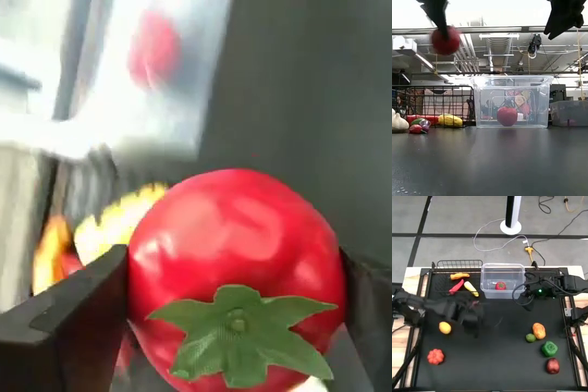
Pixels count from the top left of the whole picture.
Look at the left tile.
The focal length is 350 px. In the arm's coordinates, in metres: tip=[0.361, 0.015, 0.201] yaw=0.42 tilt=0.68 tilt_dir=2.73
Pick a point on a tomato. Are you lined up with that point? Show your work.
Tomato: at (234, 286)
Spot straight below the gripper: (235, 260)
Error right in the image ≈ 0.011 m
Error up in the image ≈ -0.005 m
Image right, in the arm's axes = (cos(yaw), sin(yaw)) = (cos(0.42), sin(0.42)) = (0.913, 0.408)
Image up, in the arm's axes = (-sin(yaw), cos(yaw)) = (-0.408, 0.913)
Move = error right * image right + error up * image up = 0.011 * (0.913, 0.408) + (-0.005) * (-0.408, 0.913) = (0.012, 0.000) m
Target = tip + move = (0.361, 0.015) + (0.012, 0.000) = (0.373, 0.015) m
Distance to move = sqrt(0.012^2 + 0.000^2) = 0.012 m
Lined up (within 0.02 m)? 0.012 < 0.02, so yes
